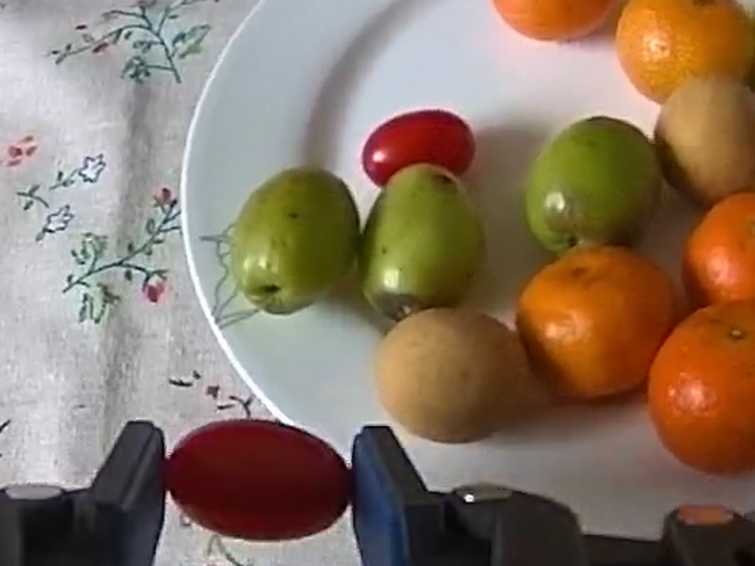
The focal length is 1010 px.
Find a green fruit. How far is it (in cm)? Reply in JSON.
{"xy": [594, 182], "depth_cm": 20.4}
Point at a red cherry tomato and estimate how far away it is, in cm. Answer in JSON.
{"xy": [420, 139], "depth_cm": 23.5}
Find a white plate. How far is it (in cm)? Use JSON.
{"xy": [383, 22], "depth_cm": 27.9}
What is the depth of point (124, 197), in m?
0.277
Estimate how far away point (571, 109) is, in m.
0.245
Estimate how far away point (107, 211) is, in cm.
27.7
